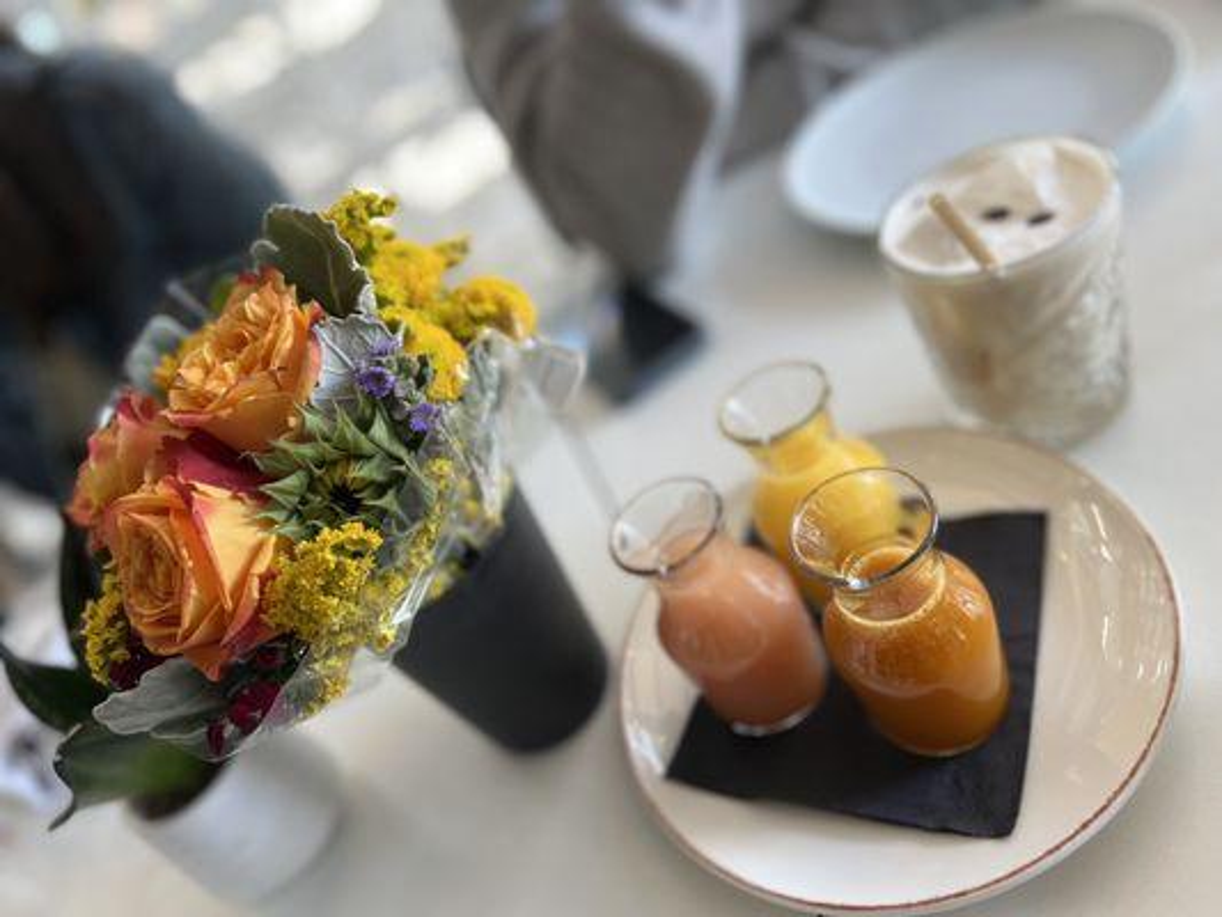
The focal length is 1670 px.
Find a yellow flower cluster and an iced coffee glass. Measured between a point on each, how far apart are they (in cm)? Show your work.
Yellow flower cluster: at (429, 292), depth ≈ 52.7 cm
Iced coffee glass: at (1030, 290), depth ≈ 55.7 cm
Gap in the image plane ≈ 19.6 cm
Depth gap = 55.7 - 52.7 = 3.0 cm
Distance = sqrt(gap in the image plane^2 + depth gap^2) = sqrt(19.6^2 + 3.0^2) = 19.8 cm
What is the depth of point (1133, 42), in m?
0.75
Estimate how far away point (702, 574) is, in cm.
52.8
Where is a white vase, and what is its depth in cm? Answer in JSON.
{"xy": [253, 821], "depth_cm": 59.0}
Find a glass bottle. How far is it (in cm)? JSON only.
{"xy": [904, 613], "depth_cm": 49.1}
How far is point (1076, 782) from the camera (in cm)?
49.4
